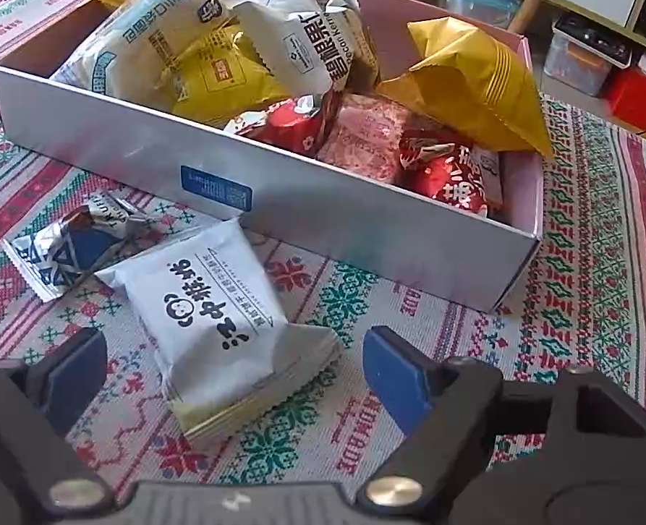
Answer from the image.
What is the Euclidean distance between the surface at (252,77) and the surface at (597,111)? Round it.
Straight line: 1.05 m.
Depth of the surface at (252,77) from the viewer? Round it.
Around 0.24 m.
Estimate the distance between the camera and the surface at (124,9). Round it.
Maybe 0.22 m.
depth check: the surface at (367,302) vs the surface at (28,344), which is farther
Probably the surface at (367,302).
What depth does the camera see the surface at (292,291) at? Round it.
Somewhere near 0.21 m.
